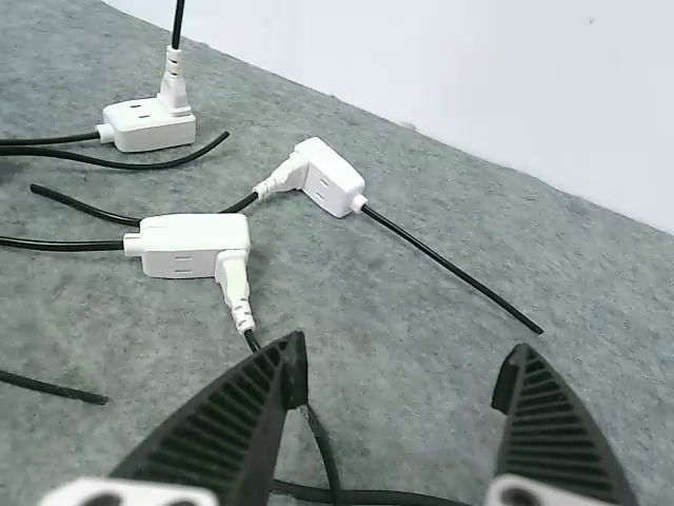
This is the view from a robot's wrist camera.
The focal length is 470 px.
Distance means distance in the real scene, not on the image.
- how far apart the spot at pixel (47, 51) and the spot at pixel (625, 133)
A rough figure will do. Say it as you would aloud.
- eighteen inches
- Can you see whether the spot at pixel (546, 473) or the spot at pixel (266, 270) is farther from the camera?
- the spot at pixel (266, 270)
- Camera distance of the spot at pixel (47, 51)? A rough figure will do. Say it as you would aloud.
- fourteen inches
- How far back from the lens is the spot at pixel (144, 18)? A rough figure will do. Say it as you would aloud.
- seventeen inches
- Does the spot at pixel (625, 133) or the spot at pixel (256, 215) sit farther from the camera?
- the spot at pixel (625, 133)
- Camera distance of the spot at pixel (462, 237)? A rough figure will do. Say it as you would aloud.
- thirteen inches
